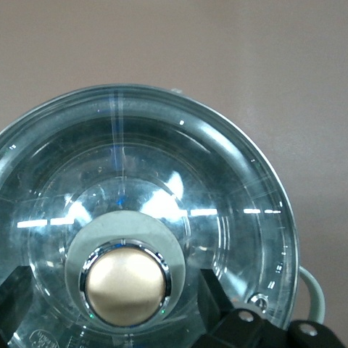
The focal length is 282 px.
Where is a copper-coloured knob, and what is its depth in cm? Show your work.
Location: (124, 285)
Endpoints: (96, 257), (153, 314)
Size in the image = √((153 - 96)² + (314 - 257)²) = 81 px
Physical size ≈ 3.6 cm
Depth = focal length × physical size / size in the image = 282 × 3.6 / 81 = 12.5 cm
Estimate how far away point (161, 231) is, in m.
0.144
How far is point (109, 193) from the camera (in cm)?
16.8
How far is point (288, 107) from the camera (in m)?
0.339
